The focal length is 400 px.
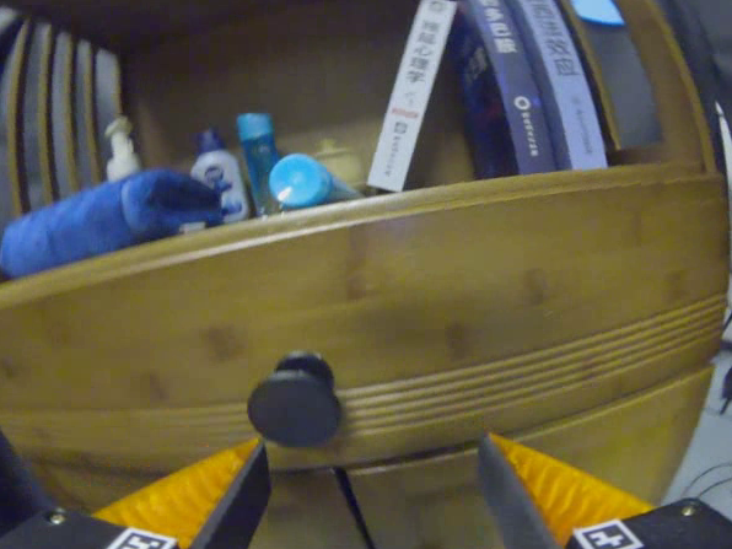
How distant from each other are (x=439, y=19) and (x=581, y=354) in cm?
36.6

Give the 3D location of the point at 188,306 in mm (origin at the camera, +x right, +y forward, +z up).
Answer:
(-88, 184, -17)

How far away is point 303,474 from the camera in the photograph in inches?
7.55

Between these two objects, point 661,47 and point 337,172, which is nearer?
point 661,47

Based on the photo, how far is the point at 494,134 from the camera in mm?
348

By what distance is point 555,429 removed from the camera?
0.193m

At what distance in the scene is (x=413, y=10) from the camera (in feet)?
1.531

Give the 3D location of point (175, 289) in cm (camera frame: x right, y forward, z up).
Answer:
(-9.4, 18.3, -0.7)

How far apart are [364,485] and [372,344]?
0.095 m

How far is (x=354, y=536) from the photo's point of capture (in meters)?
0.205

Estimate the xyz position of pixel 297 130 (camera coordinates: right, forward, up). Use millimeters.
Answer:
(-91, 501, 221)

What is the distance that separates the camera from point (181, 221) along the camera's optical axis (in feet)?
0.913

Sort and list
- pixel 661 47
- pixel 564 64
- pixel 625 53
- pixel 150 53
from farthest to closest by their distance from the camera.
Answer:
pixel 625 53 → pixel 150 53 → pixel 564 64 → pixel 661 47

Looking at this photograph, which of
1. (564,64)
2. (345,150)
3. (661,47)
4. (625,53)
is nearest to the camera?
(661,47)

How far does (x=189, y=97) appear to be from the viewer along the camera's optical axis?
484 mm

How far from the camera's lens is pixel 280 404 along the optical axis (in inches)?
6.37

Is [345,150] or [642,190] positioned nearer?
[642,190]

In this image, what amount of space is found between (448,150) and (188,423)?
460mm

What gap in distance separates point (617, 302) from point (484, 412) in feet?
0.329

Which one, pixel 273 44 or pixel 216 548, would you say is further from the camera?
pixel 273 44

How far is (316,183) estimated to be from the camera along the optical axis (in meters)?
0.216

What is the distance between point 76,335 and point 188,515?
16.0 centimetres

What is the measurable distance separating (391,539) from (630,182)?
289mm
